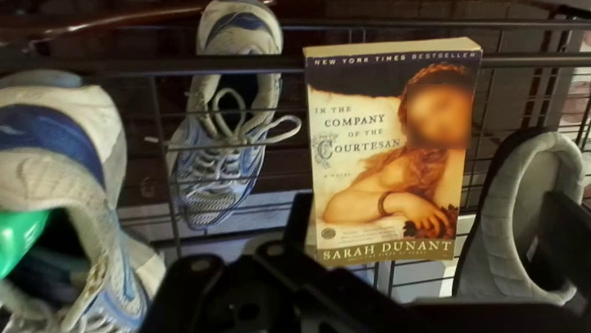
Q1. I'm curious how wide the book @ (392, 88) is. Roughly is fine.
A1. 13 cm

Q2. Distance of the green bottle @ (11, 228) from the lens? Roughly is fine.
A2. Roughly 21 cm.

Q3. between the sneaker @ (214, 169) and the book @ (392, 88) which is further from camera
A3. The more distant is the sneaker.

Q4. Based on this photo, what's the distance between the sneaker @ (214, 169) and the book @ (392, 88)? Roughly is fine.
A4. Just about 23 cm.

